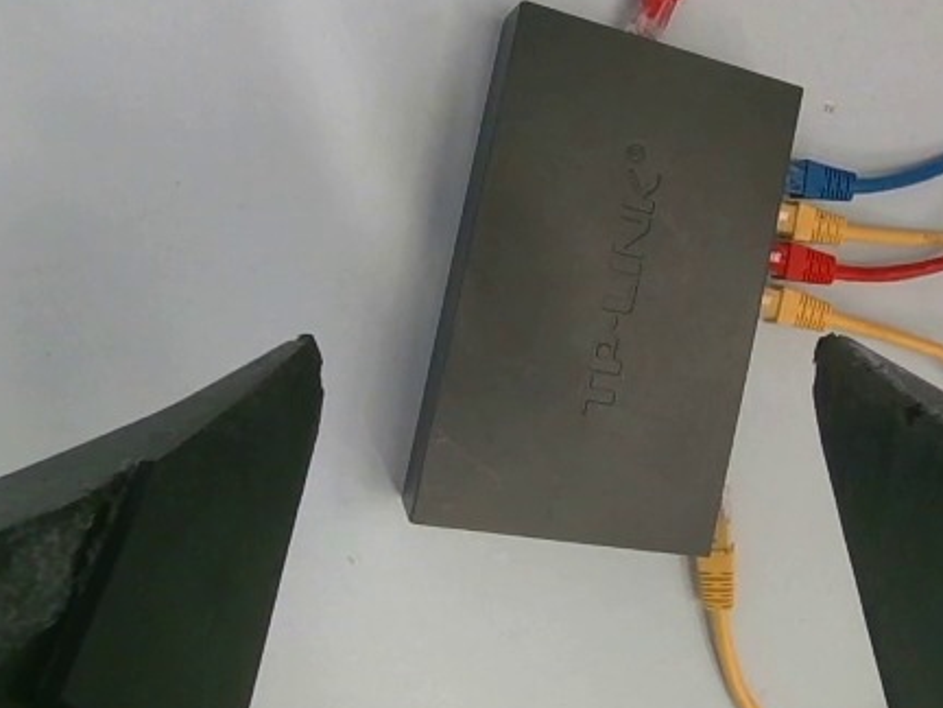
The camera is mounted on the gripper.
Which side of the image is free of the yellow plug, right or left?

left

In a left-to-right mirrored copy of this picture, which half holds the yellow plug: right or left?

left

